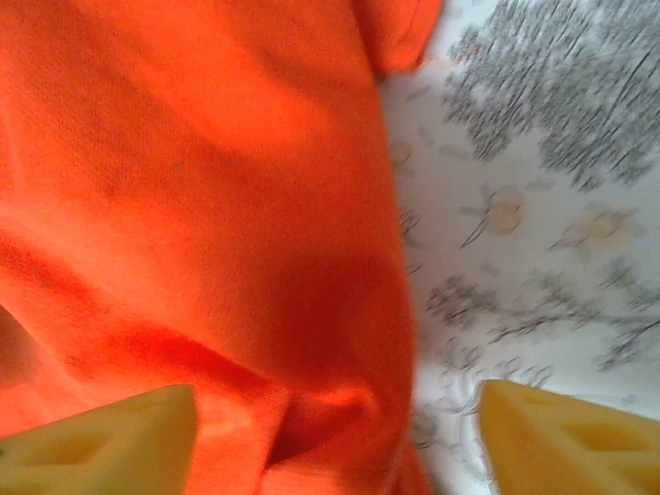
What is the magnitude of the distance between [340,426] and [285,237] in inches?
2.42

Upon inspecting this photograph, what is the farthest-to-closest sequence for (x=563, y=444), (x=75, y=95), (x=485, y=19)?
(x=485, y=19)
(x=75, y=95)
(x=563, y=444)

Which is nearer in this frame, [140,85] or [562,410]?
[562,410]

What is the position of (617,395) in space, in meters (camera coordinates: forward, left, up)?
(0.121, -0.086, -0.045)

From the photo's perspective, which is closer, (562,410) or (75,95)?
(562,410)

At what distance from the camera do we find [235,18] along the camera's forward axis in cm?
12.3

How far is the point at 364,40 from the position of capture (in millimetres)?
146

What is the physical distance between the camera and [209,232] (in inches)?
4.62

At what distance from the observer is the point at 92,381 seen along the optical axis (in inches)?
5.39

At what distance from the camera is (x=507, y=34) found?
0.14 meters

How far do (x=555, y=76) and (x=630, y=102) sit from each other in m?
0.02

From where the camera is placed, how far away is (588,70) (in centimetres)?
13.2

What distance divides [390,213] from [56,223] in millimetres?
101

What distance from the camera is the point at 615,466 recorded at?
5.8 cm

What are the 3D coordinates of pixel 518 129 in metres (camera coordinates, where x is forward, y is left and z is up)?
(0.137, -0.064, 0.040)

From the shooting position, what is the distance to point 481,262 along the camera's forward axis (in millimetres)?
137

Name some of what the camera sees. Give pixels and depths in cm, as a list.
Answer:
- flowered table [536, 258]: 13.2 cm

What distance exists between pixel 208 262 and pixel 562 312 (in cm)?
11.1
